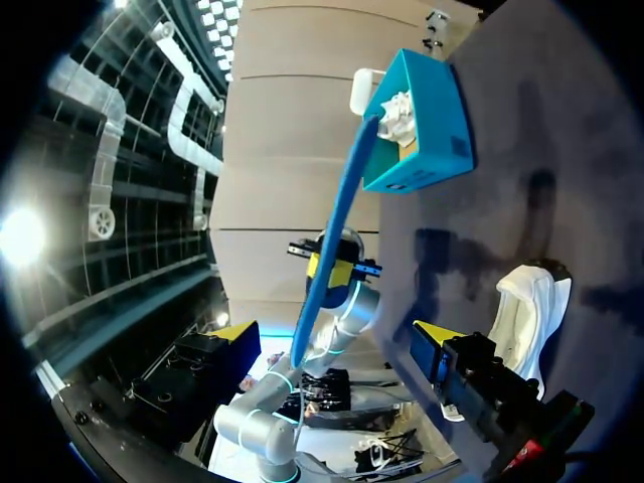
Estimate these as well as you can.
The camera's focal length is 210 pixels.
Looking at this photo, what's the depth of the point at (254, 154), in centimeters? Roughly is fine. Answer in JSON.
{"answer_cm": 165}

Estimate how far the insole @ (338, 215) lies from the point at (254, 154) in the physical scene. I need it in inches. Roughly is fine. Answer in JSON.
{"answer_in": 72}

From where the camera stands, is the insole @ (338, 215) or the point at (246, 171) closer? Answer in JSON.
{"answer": "insole @ (338, 215)"}

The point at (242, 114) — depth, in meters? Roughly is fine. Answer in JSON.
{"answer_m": 1.47}

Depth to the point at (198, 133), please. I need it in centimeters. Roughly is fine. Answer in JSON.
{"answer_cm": 467}

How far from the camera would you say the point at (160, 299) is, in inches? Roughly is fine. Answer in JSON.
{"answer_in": 153}

